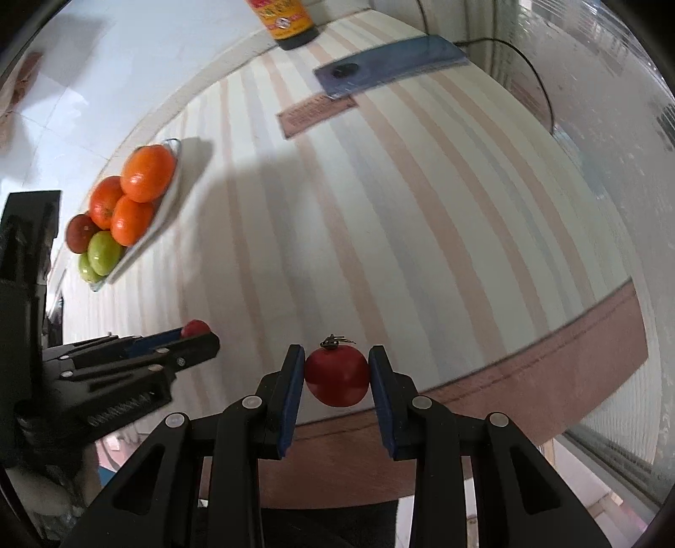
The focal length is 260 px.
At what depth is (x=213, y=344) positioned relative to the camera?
5.86 inches

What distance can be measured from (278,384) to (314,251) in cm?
11.1

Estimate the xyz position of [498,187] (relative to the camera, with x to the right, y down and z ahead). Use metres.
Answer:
(0.112, -0.068, 0.145)

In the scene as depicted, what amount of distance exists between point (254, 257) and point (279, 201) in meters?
0.049

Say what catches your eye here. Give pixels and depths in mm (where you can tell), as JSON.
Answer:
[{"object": "glass dish", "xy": [164, 208]}, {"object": "dark bottle", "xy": [287, 21]}, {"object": "brown label", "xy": [314, 113], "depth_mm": 206}, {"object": "blue phone", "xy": [388, 63]}]

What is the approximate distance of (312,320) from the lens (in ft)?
0.561

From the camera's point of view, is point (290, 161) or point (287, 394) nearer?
point (287, 394)

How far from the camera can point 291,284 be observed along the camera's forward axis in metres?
0.181

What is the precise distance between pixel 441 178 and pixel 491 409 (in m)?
0.154

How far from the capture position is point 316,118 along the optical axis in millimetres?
204

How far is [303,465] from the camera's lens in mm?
154

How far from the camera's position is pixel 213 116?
266 millimetres

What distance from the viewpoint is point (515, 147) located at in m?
0.143

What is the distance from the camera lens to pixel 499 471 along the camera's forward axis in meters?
0.042

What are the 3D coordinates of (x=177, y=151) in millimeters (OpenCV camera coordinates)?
(-186, -160, 236)

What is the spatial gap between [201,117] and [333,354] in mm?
369

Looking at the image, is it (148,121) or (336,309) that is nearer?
(336,309)

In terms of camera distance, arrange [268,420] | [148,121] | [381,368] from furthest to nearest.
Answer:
[148,121], [381,368], [268,420]
